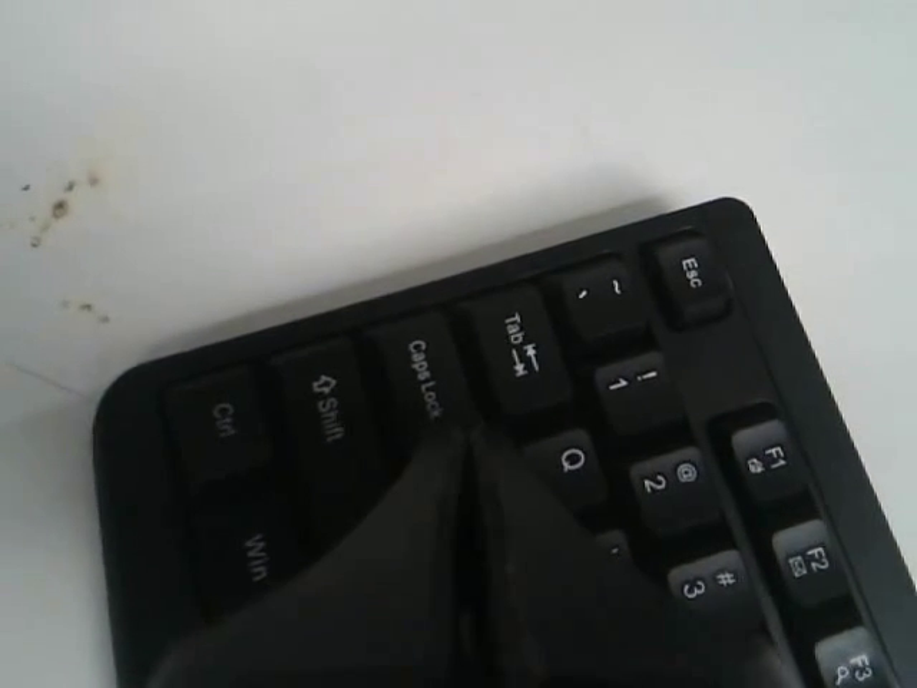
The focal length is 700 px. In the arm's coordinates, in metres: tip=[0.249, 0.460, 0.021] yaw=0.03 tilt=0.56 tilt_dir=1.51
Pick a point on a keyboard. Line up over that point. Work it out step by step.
Keyboard: pixel (638, 354)
Where the gripper would land: (453, 502)
Gap right in the picture ≈ 0.034 m
Gap up in the picture ≈ 0.030 m
Picture right, in the arm's axes = (cos(yaw), sin(yaw)) = (cos(0.03), sin(0.03)) = (1.000, 0.030)
Picture up, in the arm's axes = (-sin(yaw), cos(yaw)) = (-0.030, 1.000)
Move = gap right × picture right + gap up × picture up = 0.034 × (1.000, 0.030) + 0.030 × (-0.030, 1.000) = (0.033, 0.031) m
Target = tip + move = (0.249, 0.460) + (0.033, 0.031) = (0.282, 0.491) m
Distance to move = √(0.033² + 0.031²) = 0.045 m
Lined up before moving (within 0.02 m)? 0.045 ≥ 0.02, so no
